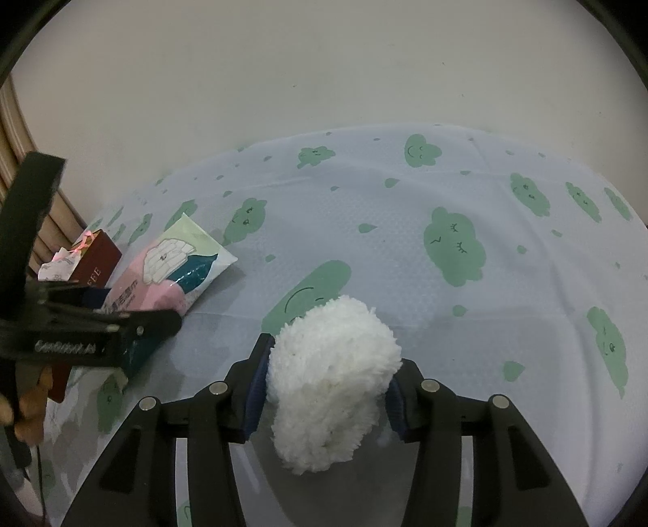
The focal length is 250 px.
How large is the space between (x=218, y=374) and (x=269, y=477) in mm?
60

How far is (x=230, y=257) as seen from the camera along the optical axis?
0.151 metres

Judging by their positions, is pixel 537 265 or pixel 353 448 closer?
pixel 353 448

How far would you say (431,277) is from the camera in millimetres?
127

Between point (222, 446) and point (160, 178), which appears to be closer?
point (222, 446)

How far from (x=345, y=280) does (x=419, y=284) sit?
41mm

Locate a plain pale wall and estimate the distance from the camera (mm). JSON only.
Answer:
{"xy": [324, 73], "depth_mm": 221}

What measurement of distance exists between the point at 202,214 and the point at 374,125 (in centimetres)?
22.5

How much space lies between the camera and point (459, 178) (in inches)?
7.05

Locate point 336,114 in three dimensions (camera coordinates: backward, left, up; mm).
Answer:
(-262, -17, 197)

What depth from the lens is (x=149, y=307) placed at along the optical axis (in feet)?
0.421

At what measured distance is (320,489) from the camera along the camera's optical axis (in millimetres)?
75

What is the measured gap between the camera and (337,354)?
8.5cm

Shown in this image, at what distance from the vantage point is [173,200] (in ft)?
0.927

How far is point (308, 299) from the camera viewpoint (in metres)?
0.136

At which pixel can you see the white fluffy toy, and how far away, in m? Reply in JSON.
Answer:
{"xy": [332, 381], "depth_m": 0.080}

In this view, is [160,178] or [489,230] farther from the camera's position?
[160,178]

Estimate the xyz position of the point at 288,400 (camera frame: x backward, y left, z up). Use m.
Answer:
(-0.081, 0.013, -0.045)

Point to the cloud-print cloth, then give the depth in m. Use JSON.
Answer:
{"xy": [405, 227], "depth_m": 0.155}

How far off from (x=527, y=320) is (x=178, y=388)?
193 millimetres
